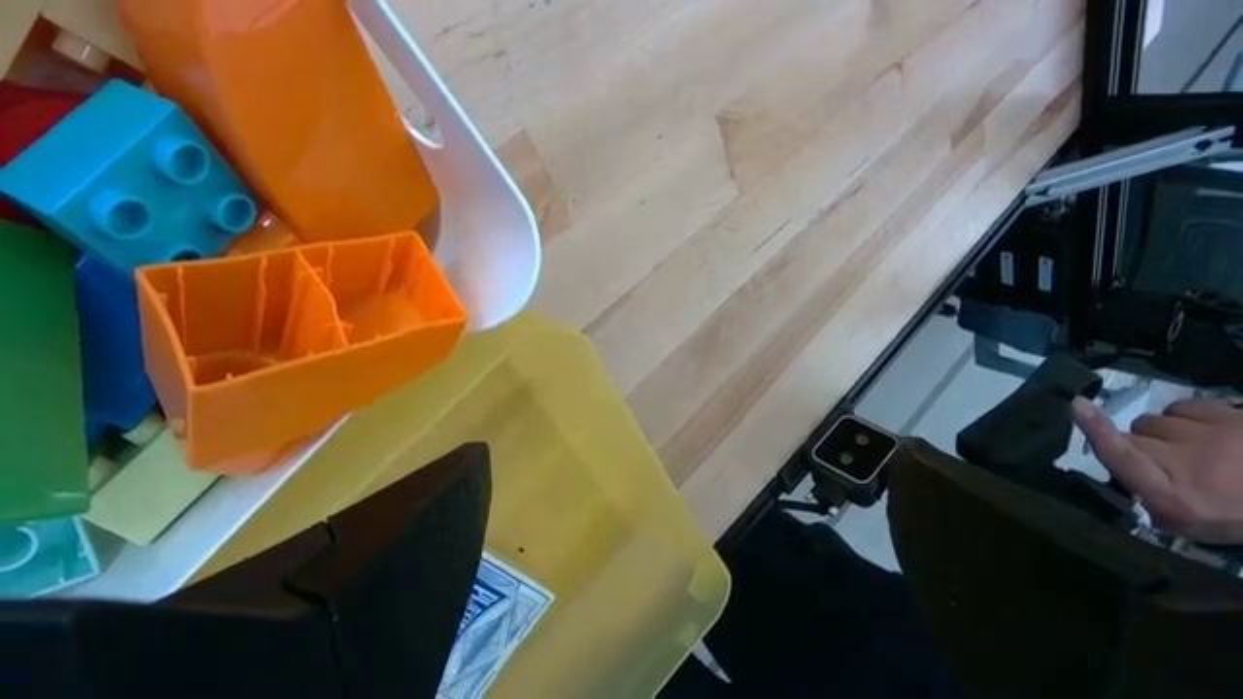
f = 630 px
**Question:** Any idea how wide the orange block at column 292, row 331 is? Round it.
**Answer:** Approximately 4 centimetres

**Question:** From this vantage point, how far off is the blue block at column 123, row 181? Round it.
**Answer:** Approximately 12 centimetres

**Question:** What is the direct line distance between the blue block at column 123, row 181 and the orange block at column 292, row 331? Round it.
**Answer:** Approximately 5 centimetres

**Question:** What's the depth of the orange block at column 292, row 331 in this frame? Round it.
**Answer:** Approximately 16 centimetres

